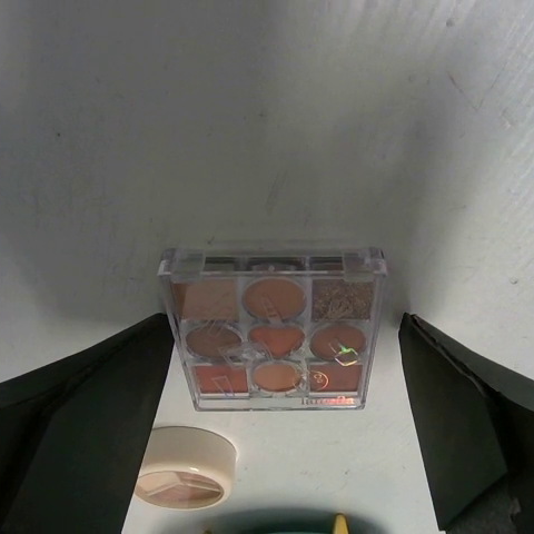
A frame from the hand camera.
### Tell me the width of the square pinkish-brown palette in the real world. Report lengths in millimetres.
67 millimeters

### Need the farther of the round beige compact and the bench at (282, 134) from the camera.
the round beige compact

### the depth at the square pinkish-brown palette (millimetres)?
144 millimeters

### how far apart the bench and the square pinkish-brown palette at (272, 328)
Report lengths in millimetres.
65 millimeters

